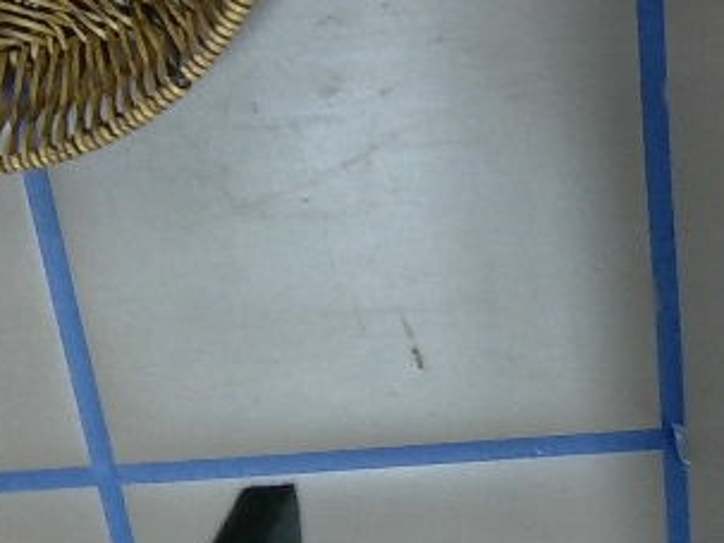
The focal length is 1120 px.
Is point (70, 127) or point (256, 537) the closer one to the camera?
point (256, 537)

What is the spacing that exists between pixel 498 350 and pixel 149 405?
0.14 m

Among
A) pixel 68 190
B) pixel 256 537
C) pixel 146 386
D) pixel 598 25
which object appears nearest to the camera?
pixel 256 537

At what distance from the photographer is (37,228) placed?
453 millimetres

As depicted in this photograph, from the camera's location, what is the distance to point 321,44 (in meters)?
0.40

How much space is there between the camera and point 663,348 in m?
0.43

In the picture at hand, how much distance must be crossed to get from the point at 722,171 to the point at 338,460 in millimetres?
198

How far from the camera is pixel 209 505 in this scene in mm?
495

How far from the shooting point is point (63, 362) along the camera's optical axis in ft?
1.56

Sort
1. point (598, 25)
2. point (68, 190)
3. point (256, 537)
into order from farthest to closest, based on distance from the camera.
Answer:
point (68, 190) → point (598, 25) → point (256, 537)

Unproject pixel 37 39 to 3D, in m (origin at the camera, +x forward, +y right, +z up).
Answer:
(0.412, -0.114, 0.083)

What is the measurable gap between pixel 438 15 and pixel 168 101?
97mm

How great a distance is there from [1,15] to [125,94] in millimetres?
59

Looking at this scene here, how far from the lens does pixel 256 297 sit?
0.45 m

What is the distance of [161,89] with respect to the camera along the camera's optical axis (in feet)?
1.24

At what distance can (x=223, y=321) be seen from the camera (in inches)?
18.02

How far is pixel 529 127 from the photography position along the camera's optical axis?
0.40 meters

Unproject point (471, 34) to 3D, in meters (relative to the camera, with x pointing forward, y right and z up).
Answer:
(0.393, 0.039, 0.084)

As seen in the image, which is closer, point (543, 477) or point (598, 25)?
point (598, 25)

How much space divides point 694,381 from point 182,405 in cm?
20.6

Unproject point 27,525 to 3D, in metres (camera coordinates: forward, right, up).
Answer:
(0.514, -0.139, -0.106)

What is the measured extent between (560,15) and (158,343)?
0.21m

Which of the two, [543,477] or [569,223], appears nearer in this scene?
[569,223]
